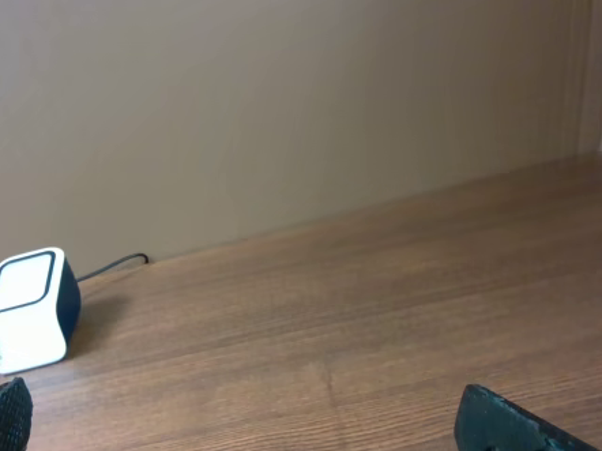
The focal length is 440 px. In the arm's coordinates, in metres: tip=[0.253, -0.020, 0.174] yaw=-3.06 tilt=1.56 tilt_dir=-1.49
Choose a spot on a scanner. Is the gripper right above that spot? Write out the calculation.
Scanner: pixel (30, 311)
Where the gripper would land: below the picture
Error right in the picture ≈ -0.257 m
Error up in the picture ≈ 0.308 m
Picture right, in the arm's axes = (cos(yaw), sin(yaw)) = (cos(-3.06), sin(-3.06)) = (-0.997, -0.082)
Picture up, in the arm's axes = (-sin(yaw), cos(yaw)) = (0.082, -0.997)
Move = error right · picture right + error up · picture up = -0.257 · (-0.997, -0.082) + 0.308 · (0.082, -0.997) = (0.281, -0.286) m
Target = tip + move = (0.253, -0.020) + (0.281, -0.286) = (0.534, -0.306) m
Length of the move = √(0.281² + (-0.286)²) = 0.401 m
Lined up (within 0.02 m)? 0.401 ≥ 0.02, so no
